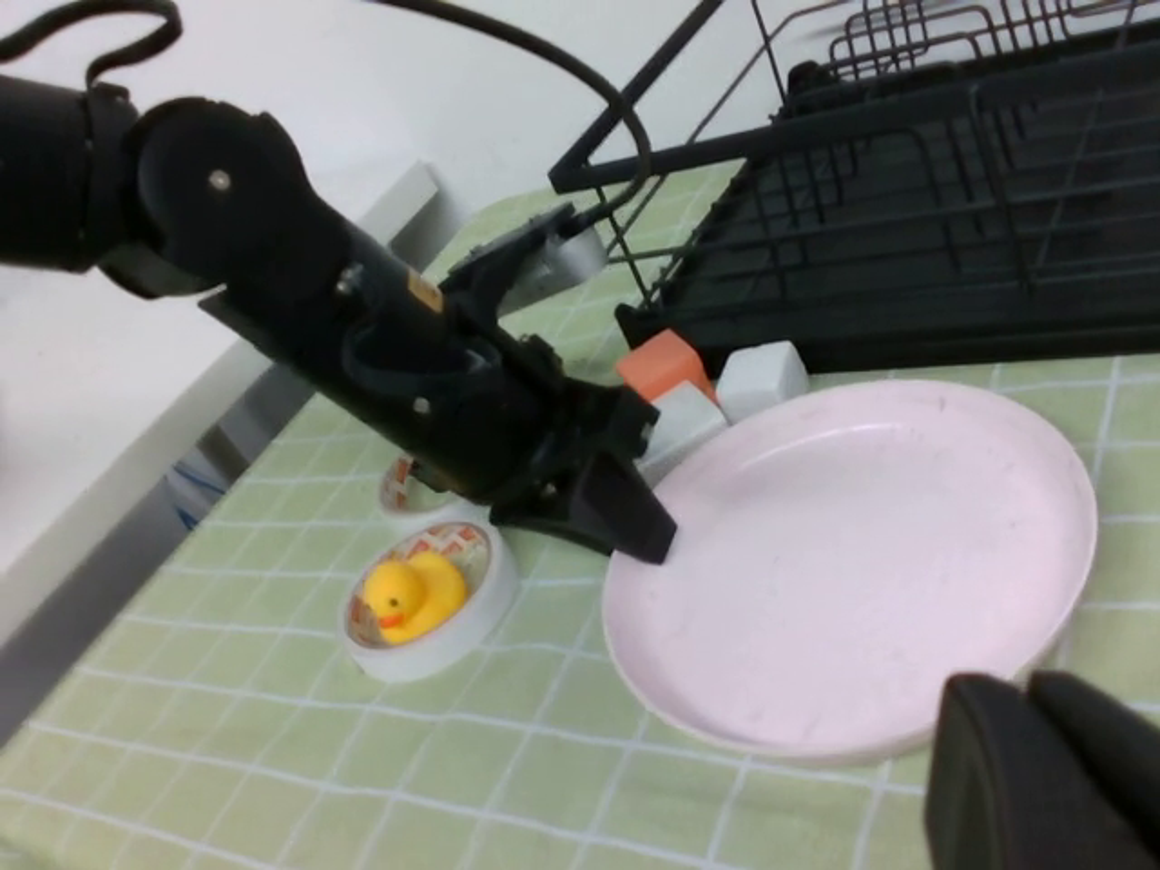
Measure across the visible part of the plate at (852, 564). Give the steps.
Actual span ≈ 19.4 cm
Opposite edges: (644, 704), (1056, 430)
Apparent span = √((1056 − 644)² + (704 − 430)²) = 495 px
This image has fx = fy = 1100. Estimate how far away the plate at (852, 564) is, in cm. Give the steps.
Depth = focal length × actual span / apparent span = 1100 × 19.4 / 495 = 43.1 cm
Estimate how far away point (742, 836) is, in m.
0.375
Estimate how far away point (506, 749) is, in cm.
44.7
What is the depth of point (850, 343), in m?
0.522
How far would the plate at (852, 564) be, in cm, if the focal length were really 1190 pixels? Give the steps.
Depth = focal length × actual span / apparent span = 1190 × 19.4 / 495 = 46.6 cm
